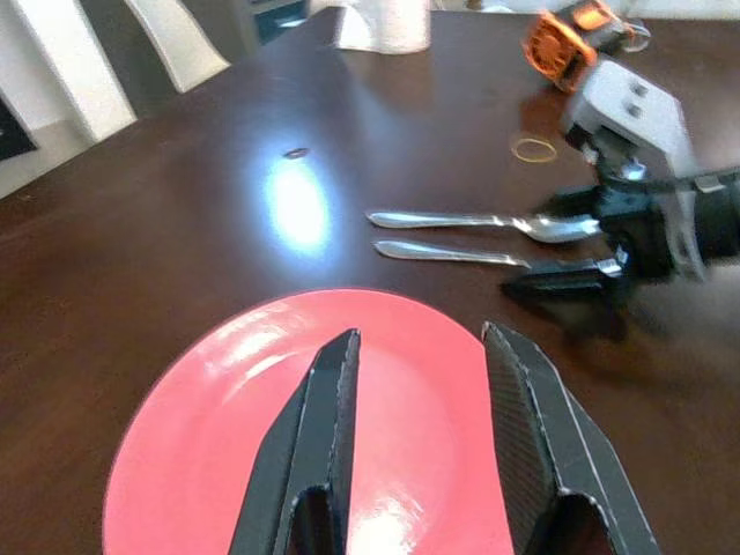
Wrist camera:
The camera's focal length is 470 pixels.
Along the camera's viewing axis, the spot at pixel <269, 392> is 28.5 cm out.
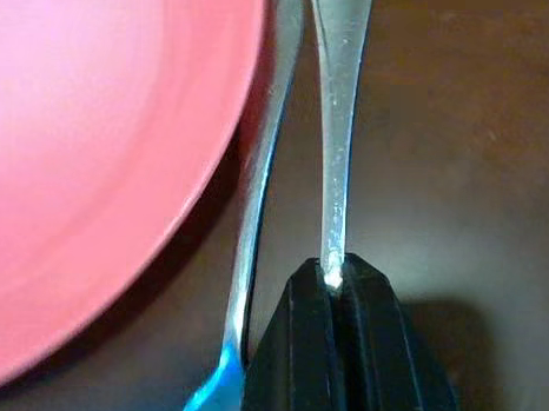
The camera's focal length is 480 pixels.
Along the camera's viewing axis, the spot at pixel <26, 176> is 12.9 cm out.
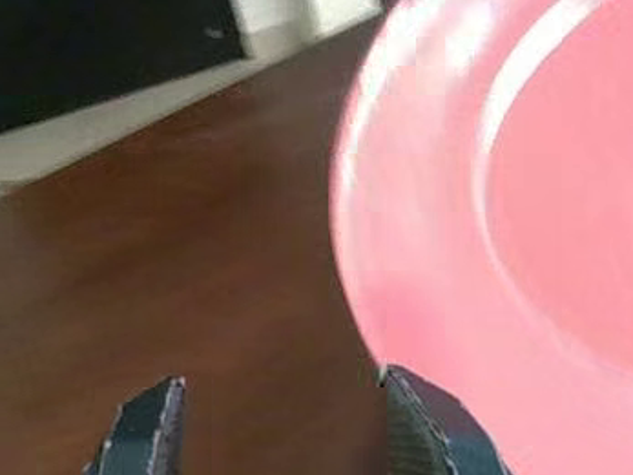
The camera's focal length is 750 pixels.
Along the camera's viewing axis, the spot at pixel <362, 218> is 20.7 cm out.
